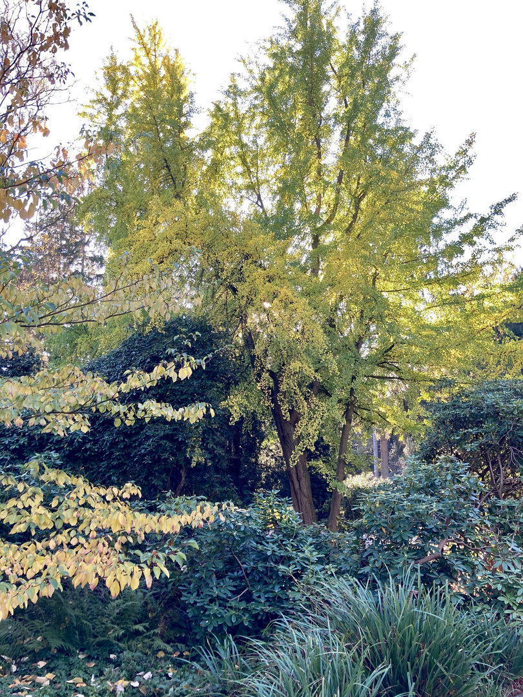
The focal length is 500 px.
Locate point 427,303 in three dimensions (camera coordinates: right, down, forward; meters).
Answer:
(3.19, -0.87, 9.64)

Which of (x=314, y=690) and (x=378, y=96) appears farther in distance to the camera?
(x=378, y=96)

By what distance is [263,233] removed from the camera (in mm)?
9562

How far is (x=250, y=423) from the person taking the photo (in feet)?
35.2

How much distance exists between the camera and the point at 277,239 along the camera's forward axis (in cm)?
988

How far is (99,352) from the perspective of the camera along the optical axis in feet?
32.9

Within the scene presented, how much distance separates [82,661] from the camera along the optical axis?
3998mm

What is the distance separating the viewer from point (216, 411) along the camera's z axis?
333 inches

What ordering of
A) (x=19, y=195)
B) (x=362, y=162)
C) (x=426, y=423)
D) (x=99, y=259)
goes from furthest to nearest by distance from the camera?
(x=99, y=259) → (x=362, y=162) → (x=426, y=423) → (x=19, y=195)

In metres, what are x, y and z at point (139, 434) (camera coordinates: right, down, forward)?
(-1.84, 1.29, 7.59)

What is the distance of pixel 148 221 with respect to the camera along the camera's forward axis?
9305mm

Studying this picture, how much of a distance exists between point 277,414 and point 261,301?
8.39ft

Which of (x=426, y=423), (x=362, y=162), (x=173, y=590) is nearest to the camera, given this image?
(x=173, y=590)

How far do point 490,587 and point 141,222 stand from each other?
7850 millimetres

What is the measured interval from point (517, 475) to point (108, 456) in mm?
5707

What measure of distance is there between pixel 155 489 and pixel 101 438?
1.18 metres

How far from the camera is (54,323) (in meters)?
2.76

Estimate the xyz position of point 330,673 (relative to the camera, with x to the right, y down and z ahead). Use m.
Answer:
(0.37, 1.75, 2.71)

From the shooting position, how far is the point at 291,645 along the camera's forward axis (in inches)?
121

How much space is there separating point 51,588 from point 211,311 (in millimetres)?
7332

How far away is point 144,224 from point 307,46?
5.15 m

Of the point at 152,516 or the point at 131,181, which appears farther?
the point at 131,181

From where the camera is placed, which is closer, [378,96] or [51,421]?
[51,421]
